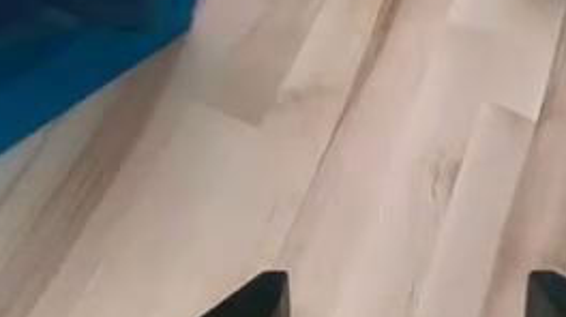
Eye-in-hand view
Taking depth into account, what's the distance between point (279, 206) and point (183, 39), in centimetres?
about 14.2 cm
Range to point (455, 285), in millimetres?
about 442 mm
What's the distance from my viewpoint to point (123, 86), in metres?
about 0.473 m
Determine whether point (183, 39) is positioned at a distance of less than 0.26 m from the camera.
no
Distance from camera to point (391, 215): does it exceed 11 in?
yes
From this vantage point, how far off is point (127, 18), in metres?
about 0.408 m
